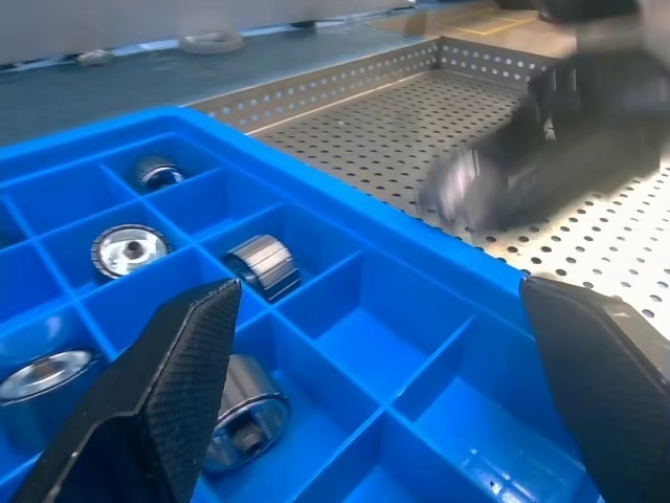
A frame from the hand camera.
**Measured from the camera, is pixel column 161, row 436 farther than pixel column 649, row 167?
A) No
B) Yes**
A)

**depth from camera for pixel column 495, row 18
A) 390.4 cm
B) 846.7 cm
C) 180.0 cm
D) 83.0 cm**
D)

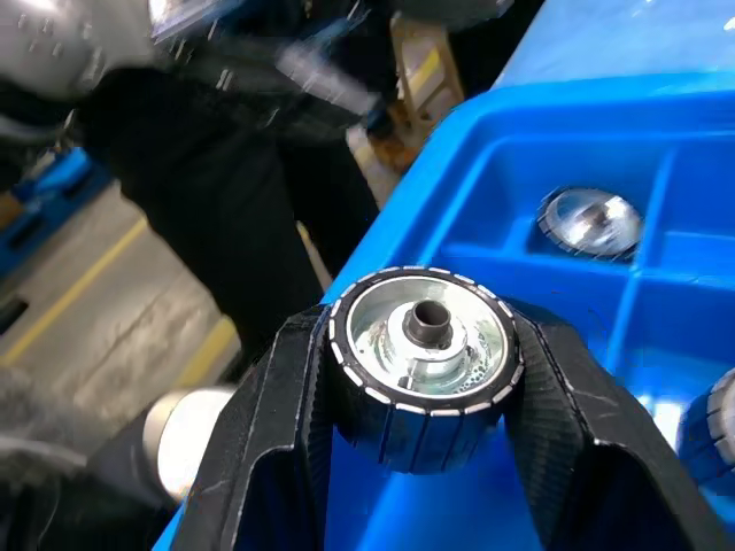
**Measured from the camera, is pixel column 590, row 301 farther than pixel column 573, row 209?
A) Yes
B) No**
B)

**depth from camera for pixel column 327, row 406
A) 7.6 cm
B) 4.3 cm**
A)

